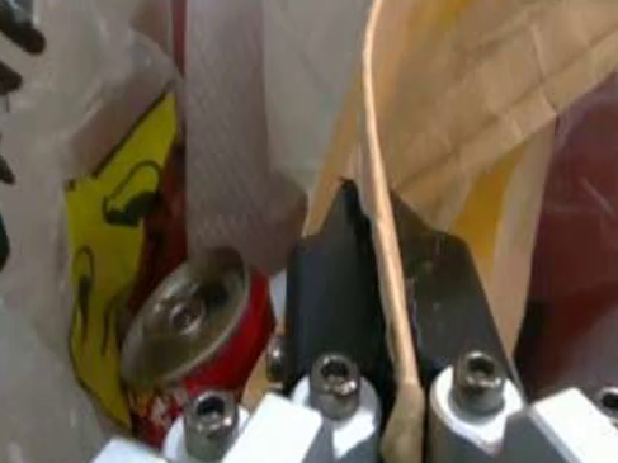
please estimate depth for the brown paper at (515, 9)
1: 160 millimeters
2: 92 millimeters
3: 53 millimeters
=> 1: 160 millimeters
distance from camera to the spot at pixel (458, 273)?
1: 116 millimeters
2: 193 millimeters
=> 1: 116 millimeters
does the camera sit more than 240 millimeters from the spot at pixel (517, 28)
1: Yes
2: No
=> 2: No
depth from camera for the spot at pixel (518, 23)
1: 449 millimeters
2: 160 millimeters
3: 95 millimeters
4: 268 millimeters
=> 2: 160 millimeters
